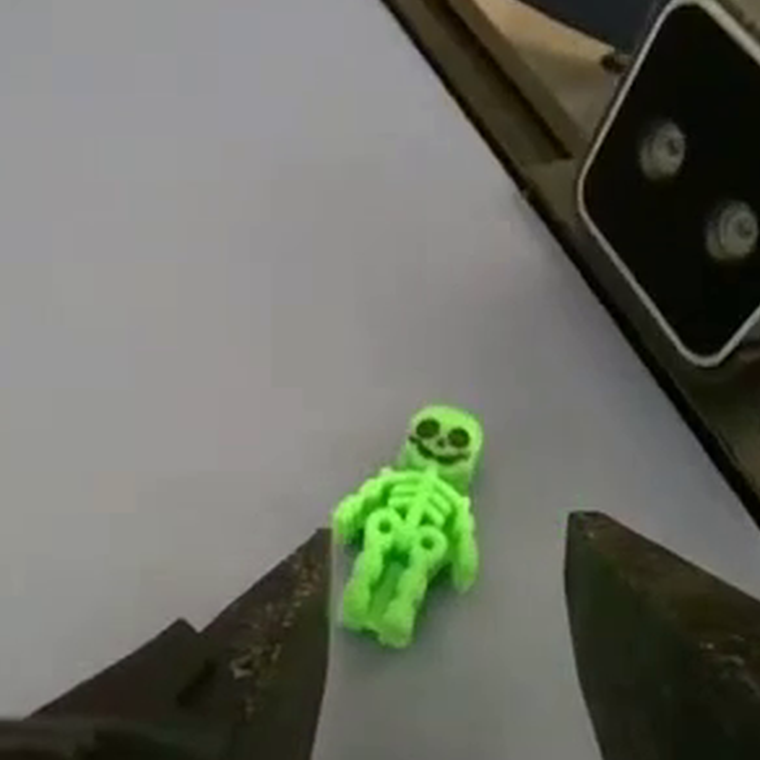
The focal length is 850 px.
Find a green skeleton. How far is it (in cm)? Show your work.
Pixel: (409, 524)
Endpoints: (401, 647), (410, 426)
Size in pixels = sqrt((410 - 401)**2 + (647 - 426)**2) = 221 px
True size ~ 3.3 cm
Distance = focal length * true size / size in pixels = 850 * 3.3 / 221 = 12.7 cm
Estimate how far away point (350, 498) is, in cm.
12.9
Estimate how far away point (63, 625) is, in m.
0.115
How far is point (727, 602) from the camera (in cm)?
7.7
